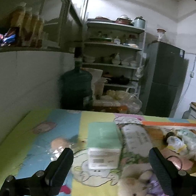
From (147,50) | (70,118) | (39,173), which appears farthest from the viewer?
(147,50)

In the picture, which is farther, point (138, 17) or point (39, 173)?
point (138, 17)

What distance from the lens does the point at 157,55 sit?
63.86 inches

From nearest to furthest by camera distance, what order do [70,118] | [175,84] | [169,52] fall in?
[70,118] → [169,52] → [175,84]

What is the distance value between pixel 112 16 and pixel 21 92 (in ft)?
7.37

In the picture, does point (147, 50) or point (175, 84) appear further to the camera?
point (147, 50)

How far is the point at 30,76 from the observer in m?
0.47

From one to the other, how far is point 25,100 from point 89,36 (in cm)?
194.7

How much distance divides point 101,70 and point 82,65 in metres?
0.71

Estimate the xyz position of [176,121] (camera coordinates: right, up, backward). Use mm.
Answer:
(358, -95, -444)

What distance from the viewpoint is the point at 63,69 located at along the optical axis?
100.8cm

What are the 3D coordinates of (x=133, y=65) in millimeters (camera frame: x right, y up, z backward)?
(589, 565, -1906)

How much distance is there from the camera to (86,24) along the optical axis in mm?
1778

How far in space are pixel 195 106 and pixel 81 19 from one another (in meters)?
2.11

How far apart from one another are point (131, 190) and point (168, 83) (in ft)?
6.79

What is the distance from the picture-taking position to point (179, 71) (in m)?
1.69

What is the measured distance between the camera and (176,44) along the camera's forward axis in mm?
2001

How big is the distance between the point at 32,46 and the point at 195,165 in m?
0.74

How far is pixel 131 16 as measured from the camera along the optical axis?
1.89 meters

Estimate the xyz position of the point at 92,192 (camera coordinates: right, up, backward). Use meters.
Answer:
(-0.015, -0.166, -0.160)

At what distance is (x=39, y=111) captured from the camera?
449 millimetres

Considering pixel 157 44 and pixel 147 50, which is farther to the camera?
pixel 147 50

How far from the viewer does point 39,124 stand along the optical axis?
36.4cm
